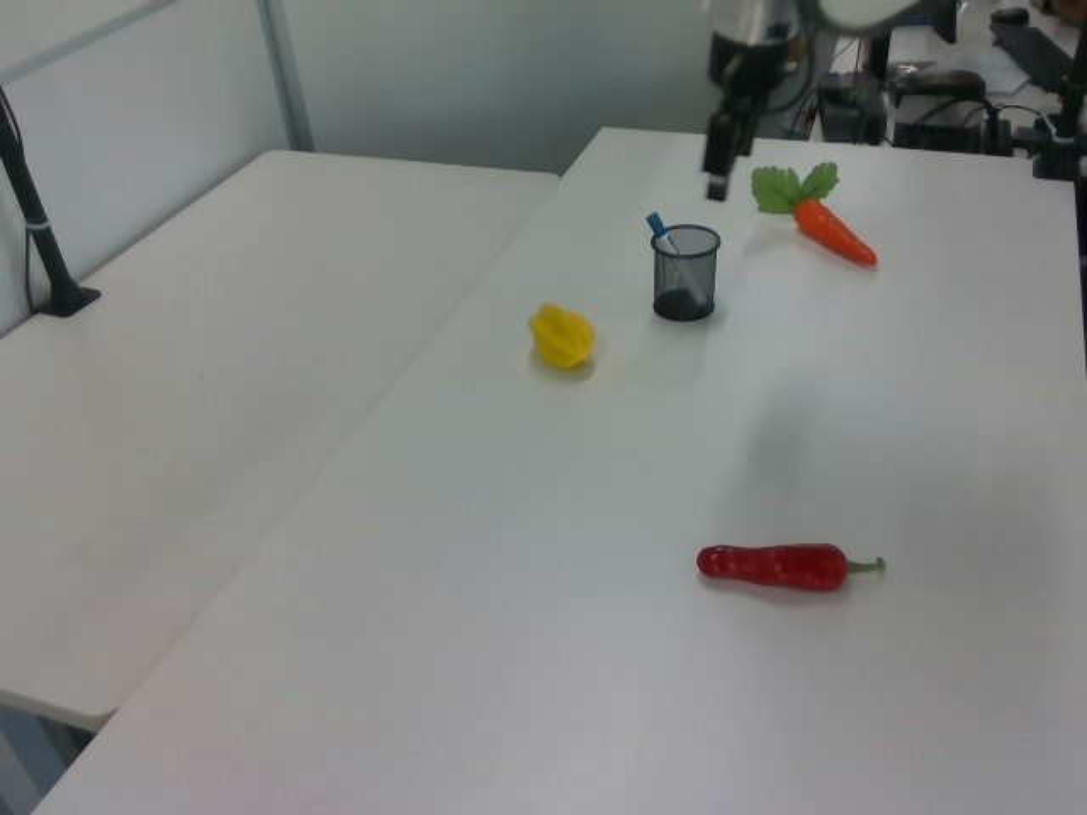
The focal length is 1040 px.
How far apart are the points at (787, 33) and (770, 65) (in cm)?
4.2
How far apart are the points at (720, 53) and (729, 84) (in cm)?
3.0
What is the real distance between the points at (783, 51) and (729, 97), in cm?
6.4
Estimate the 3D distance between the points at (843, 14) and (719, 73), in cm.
18.8
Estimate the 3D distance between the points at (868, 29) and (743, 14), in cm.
14.0
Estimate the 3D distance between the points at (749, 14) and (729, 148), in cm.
12.4
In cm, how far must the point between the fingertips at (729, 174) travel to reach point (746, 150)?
4.4
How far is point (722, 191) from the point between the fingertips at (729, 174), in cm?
5.4
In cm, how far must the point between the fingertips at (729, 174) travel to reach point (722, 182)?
6.3
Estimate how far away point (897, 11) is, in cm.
81.1
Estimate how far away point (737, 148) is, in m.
1.03
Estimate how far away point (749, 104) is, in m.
1.02
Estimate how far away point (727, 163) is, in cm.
100.9
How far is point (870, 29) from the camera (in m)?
0.83
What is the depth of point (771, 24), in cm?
93.4
